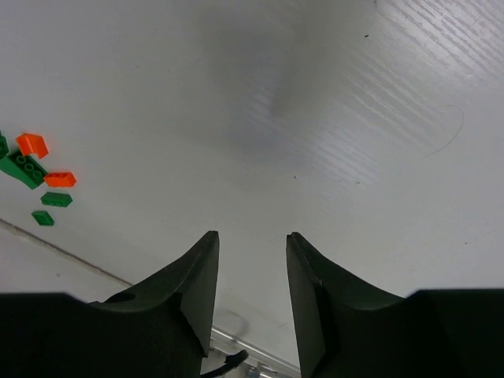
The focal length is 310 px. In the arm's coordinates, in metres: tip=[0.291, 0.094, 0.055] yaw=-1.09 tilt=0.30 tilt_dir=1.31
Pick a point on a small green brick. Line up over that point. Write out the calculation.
Small green brick: pixel (41, 216)
Where the gripper would land: (277, 160)
Offset right in the image ≈ -0.228 m
Offset up in the image ≈ -0.091 m
Image right, in the arm's axes = (cos(yaw), sin(yaw)) = (cos(-1.09), sin(-1.09)) = (0.462, -0.887)
Image up, in the arm's axes = (-sin(yaw), cos(yaw)) = (0.887, 0.462)
Move = offset right × image right + offset up × image up = -0.228 × (0.462, -0.887) + (-0.091) × (0.887, 0.462) = (-0.186, 0.160) m
Goal = tip + move = (0.291, 0.094) + (-0.186, 0.160) = (0.105, 0.254) m
Distance to move = √((-0.186)² + 0.160²) = 0.245 m
Lined up before the move (within 0.02 m)? 0.245 ≥ 0.02, so no
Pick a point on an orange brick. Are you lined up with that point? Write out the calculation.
Orange brick: pixel (58, 179)
Where the gripper would land: (277, 160)
Offset right in the image ≈ -0.181 m
Offset up in the image ≈ -0.038 m
Image right, in the arm's axes = (cos(yaw), sin(yaw)) = (cos(-1.09), sin(-1.09)) = (0.462, -0.887)
Image up, in the arm's axes = (-sin(yaw), cos(yaw)) = (0.887, 0.462)
Move = offset right × image right + offset up × image up = -0.181 × (0.462, -0.887) + (-0.038) × (0.887, 0.462) = (-0.117, 0.143) m
Goal = tip + move = (0.291, 0.094) + (-0.117, 0.143) = (0.174, 0.237) m
Distance to move = √((-0.117)² + 0.143²) = 0.185 m
Lined up (within 0.02 m)? 0.185 ≥ 0.02, so no
